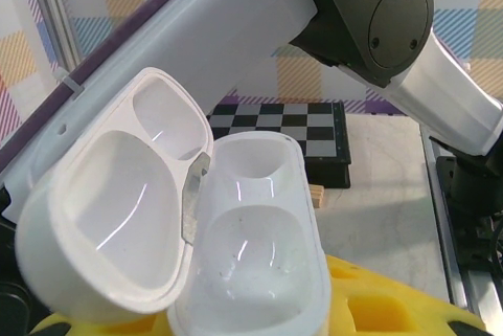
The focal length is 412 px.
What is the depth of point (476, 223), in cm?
46.6
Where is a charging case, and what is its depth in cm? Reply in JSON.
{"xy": [252, 290], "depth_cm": 5.5}
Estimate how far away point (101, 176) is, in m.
0.060
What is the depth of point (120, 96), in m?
0.072
